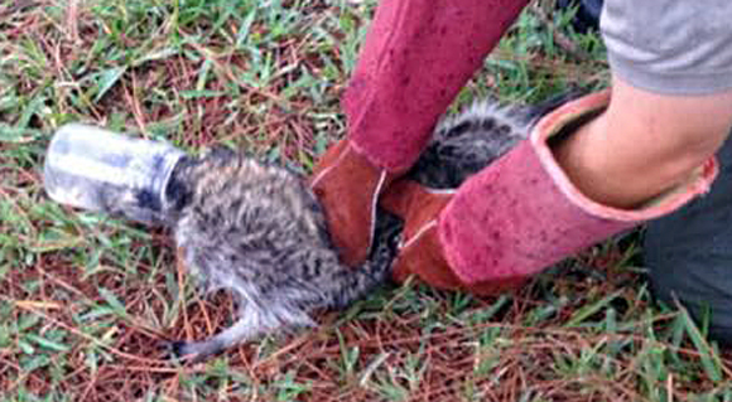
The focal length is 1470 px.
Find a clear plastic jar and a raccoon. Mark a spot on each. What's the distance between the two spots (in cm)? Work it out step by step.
Clear plastic jar: pixel (109, 172), depth: about 151.2 cm
Raccoon: pixel (292, 232), depth: about 142.8 cm
Gap across the image: about 20.2 cm
Depth gap = 151.2 - 142.8 = 8.4 cm
Distance = sqrt(gap across the image^2 + depth gap^2) = sqrt(20.2^2 + 8.4^2) = 21.9 cm
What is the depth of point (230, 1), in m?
1.727
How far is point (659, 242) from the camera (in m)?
1.466
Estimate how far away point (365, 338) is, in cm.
147.8
